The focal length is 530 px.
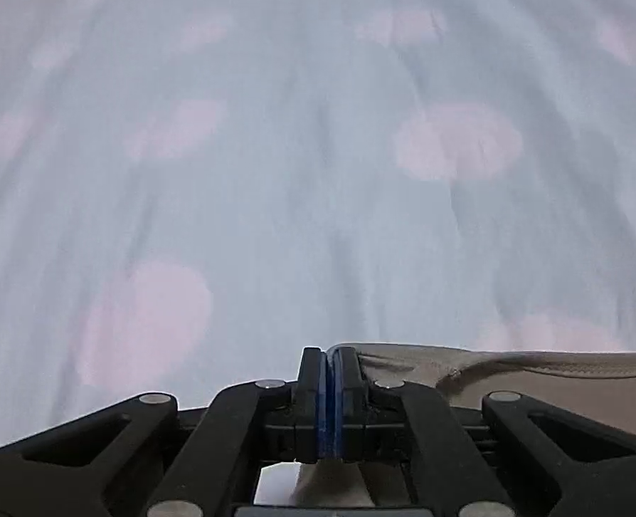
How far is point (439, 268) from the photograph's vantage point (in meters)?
0.22

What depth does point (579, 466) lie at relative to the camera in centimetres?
6.6

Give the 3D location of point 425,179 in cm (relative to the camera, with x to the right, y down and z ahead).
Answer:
(5.4, -3.9, 25.9)

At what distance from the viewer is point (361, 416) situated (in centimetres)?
10.1

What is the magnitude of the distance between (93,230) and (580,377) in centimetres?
25.4

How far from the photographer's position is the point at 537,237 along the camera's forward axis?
0.732ft

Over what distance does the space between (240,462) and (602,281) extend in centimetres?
18.2

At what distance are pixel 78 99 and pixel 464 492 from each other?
430 mm

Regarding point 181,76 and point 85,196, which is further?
point 181,76

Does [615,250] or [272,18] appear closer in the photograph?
[615,250]

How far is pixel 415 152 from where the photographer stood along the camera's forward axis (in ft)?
0.90

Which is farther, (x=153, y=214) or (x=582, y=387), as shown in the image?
(x=153, y=214)

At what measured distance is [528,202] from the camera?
0.776 feet

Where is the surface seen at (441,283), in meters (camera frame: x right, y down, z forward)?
(0.052, 0.011, 0.218)

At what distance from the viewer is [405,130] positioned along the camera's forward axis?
28.6 centimetres

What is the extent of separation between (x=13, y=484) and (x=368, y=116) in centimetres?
27.5

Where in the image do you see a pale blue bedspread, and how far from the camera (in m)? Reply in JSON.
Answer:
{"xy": [330, 79], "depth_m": 0.335}

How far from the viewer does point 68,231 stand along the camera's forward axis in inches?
11.20
